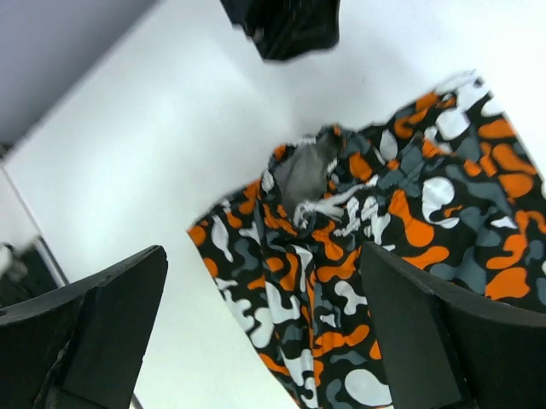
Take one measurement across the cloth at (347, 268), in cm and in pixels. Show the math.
Actual size ≈ 33.2 cm
Edges: (245, 332), (528, 157)
Apparent size = √((528 − 245)² + (332 − 157)²) = 333 px
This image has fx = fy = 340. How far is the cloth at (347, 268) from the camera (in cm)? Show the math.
Depth = focal length × actual size ÷ apparent size = 340 × 33.2 ÷ 333 = 33.9 cm
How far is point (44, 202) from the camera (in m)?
0.477
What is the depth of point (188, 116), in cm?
43.0
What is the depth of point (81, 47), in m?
0.471
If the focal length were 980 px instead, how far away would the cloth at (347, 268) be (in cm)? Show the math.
Depth = focal length × actual size ÷ apparent size = 980 × 33.2 ÷ 333 = 97.7 cm
